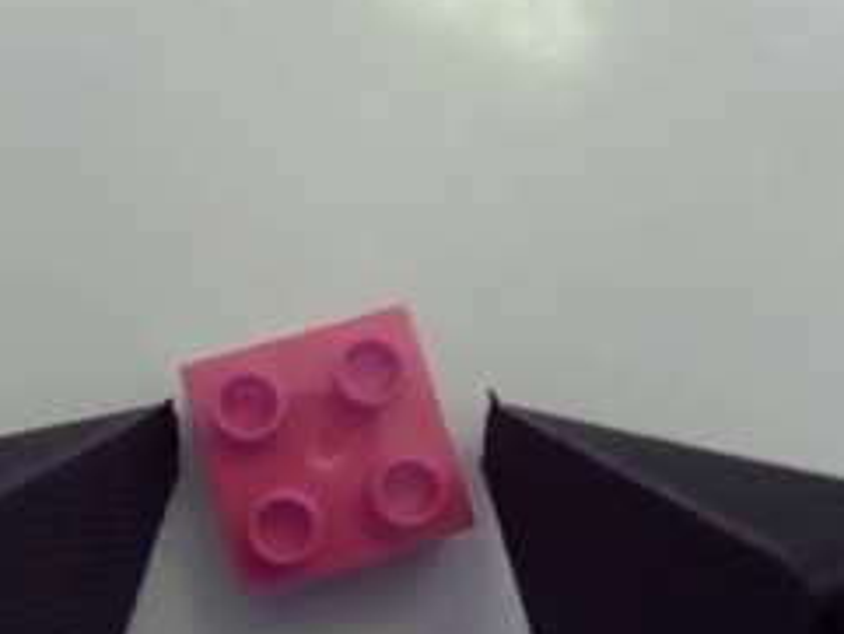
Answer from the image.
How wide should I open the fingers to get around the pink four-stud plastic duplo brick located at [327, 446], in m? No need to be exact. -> 0.03 m.
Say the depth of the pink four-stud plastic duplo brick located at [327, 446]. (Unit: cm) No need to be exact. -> 10 cm.
